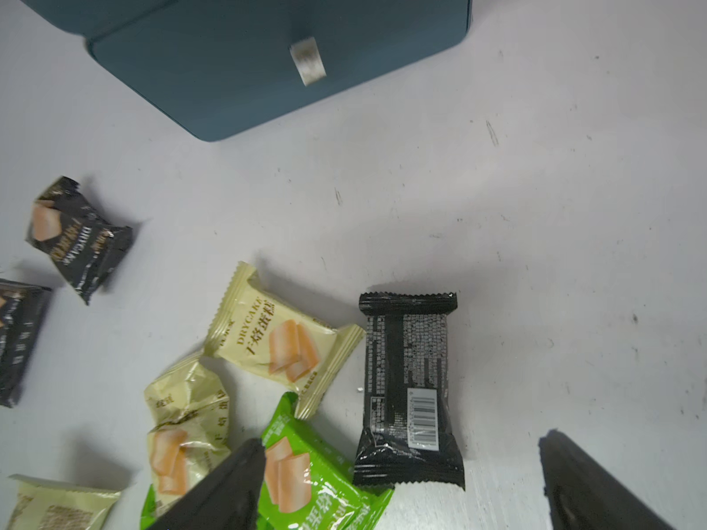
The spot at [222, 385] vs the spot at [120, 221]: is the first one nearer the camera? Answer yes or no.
yes

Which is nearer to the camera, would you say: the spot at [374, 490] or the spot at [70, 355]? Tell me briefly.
That's the spot at [374, 490].

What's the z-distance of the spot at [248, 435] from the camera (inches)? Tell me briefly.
Estimated at 7.0 in.

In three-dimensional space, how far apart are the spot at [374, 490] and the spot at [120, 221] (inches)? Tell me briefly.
Roughly 9.9 in.

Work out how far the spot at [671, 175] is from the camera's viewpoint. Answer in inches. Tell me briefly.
It's roughly 6.0 in from the lens.

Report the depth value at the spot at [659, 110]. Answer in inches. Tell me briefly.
The spot at [659, 110] sits about 6.3 in away.

